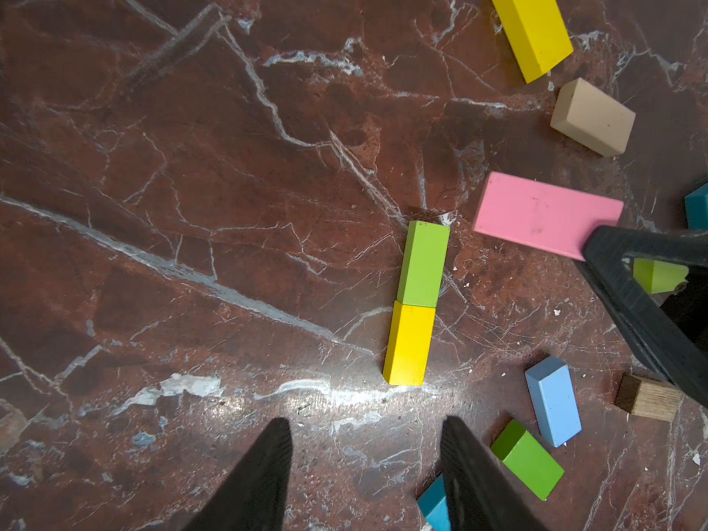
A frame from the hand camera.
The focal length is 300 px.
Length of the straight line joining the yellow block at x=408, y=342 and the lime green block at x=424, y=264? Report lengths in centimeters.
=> roughly 4.8 cm
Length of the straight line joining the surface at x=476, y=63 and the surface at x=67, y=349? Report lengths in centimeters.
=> roughly 28.4 cm
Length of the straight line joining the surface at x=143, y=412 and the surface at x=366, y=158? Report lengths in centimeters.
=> roughly 18.7 cm
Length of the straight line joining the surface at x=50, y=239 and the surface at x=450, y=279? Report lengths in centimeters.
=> roughly 22.5 cm
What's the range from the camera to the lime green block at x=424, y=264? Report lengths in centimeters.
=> Around 18.6 cm.
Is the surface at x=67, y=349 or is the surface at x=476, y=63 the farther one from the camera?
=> The surface at x=476, y=63 is deeper.
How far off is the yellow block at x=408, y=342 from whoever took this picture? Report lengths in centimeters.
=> 19.0 cm from the camera.
